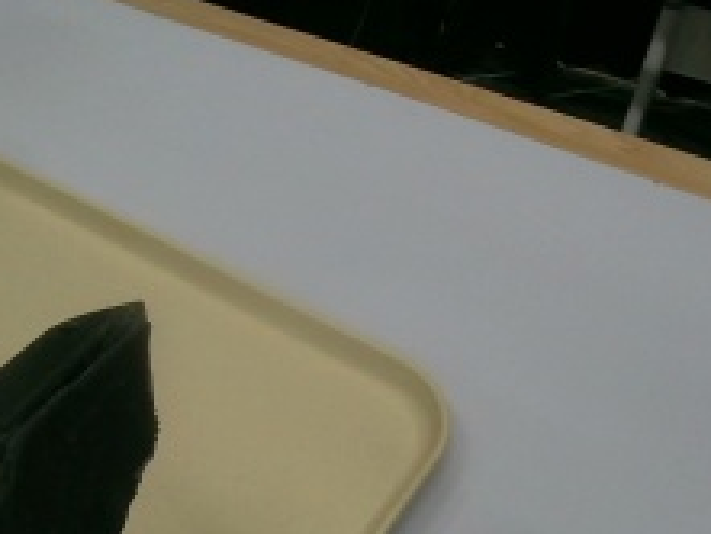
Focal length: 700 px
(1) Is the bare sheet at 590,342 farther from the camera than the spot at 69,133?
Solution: No
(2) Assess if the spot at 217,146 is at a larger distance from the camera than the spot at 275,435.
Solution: Yes
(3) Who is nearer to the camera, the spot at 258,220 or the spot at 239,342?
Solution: spot at 239,342
